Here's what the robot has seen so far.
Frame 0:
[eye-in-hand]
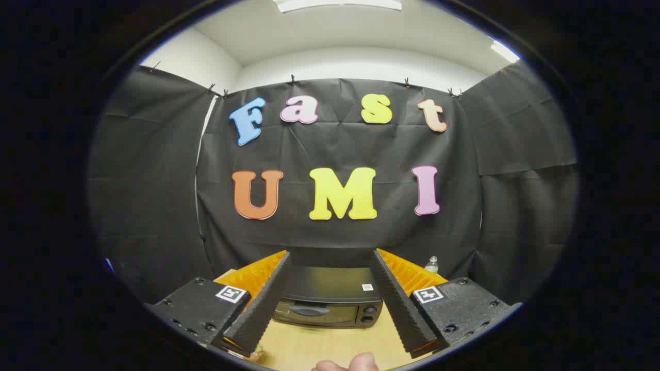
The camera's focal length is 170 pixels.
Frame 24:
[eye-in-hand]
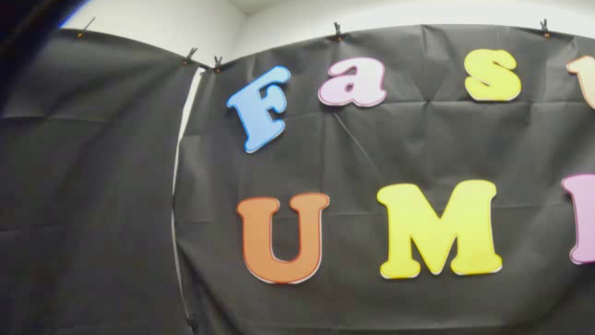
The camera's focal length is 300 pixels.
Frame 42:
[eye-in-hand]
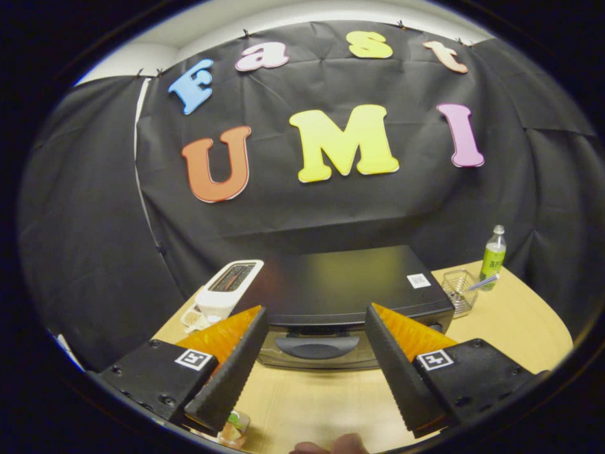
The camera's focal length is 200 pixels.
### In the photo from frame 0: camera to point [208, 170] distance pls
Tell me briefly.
Around 79 cm.

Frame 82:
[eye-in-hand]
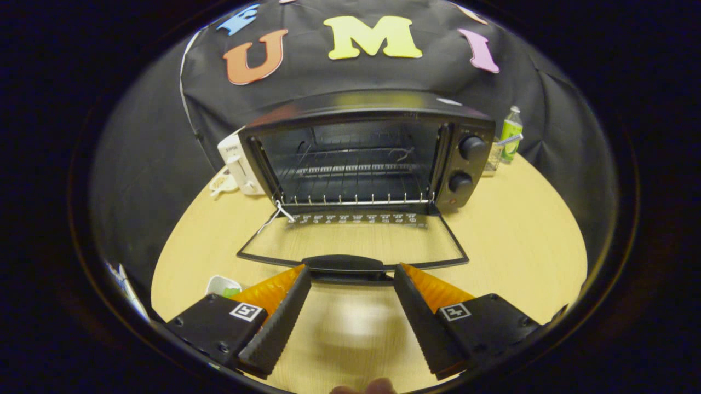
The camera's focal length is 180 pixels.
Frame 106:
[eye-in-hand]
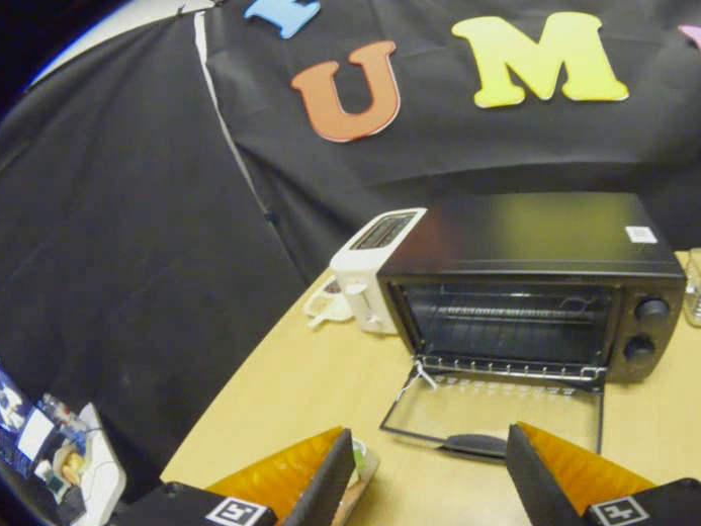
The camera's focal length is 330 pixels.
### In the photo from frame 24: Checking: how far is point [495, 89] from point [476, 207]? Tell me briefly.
Close to 46 cm.

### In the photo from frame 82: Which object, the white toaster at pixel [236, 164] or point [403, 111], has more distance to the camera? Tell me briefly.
The white toaster at pixel [236, 164] is more distant.

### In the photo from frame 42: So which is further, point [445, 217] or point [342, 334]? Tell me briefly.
Probably point [445, 217].

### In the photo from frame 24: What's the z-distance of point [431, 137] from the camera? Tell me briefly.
Its depth is about 80 cm.

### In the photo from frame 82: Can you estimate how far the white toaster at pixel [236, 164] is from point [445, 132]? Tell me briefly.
It's about 36 cm.

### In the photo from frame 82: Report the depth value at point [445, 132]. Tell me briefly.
Roughly 17 cm.

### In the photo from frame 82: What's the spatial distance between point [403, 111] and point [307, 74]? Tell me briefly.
It comes to 55 cm.

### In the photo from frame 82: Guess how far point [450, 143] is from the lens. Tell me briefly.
It's about 18 cm away.

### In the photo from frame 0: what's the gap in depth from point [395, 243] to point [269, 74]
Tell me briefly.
by 17 cm

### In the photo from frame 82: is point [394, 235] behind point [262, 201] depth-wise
no

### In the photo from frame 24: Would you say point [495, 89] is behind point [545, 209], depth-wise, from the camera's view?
yes

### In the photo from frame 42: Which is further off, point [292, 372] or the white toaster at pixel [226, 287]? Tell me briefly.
The white toaster at pixel [226, 287] is the more distant one.

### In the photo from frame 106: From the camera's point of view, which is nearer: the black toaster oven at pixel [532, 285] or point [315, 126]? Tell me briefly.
That's the black toaster oven at pixel [532, 285].

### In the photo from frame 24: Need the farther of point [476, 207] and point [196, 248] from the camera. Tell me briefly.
Point [196, 248], it's more distant.

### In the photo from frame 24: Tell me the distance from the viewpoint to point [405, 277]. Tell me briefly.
I'd estimate 69 cm.

